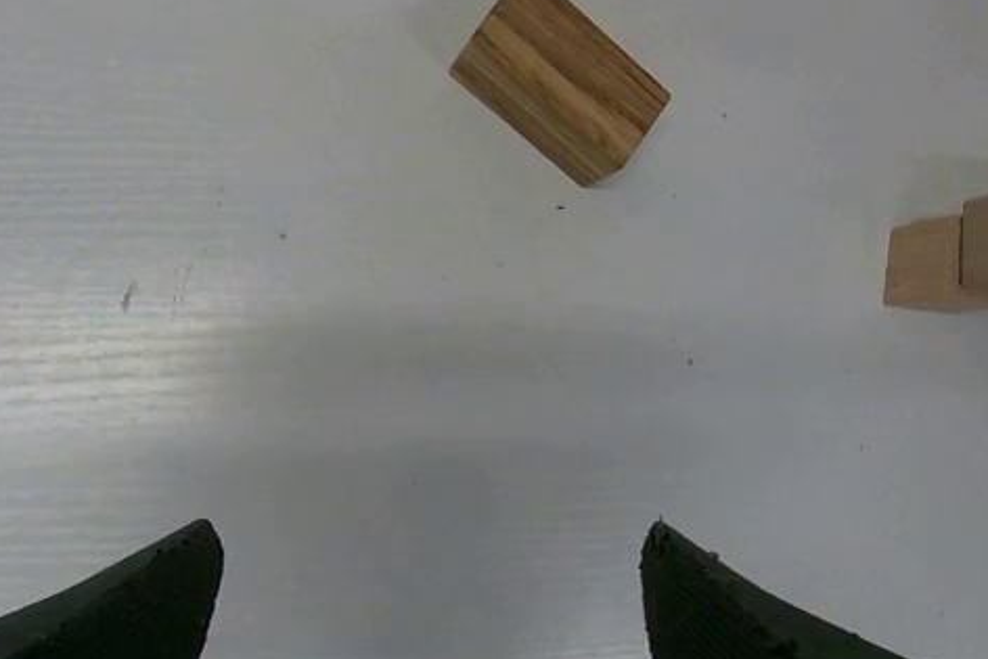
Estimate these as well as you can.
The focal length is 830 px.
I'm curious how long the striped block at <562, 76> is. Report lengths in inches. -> I'd put the striped block at <562, 76> at 2 inches.
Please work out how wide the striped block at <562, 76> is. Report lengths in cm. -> Close to 4 centimeters.
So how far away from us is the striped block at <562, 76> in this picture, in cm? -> The depth is 25 centimeters.
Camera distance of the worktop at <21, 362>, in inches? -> It's 9 inches away.
